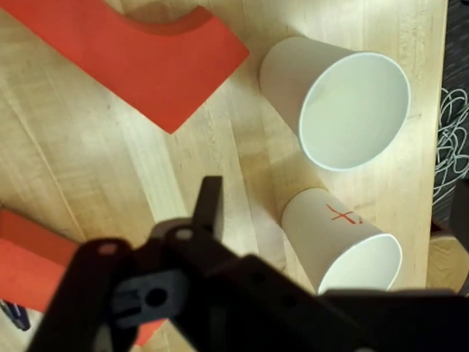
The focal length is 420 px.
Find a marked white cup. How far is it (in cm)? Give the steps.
Location: (341, 244)
Endpoints: (312, 285), (359, 215)
Apparent span = √((359 − 312)² + (285 − 215)²) = 84 px
Actual span ≈ 6.7 cm
Depth = focal length × actual span / apparent span = 420 × 6.7 / 84 = 33.5 cm
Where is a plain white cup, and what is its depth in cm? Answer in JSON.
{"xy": [335, 104], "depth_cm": 27.4}
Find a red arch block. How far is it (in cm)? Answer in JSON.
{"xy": [123, 63], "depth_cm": 24.0}
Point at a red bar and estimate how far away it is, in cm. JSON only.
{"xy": [15, 272], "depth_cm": 25.9}
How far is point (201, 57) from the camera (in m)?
0.257
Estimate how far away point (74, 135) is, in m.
0.285
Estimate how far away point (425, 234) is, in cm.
48.2
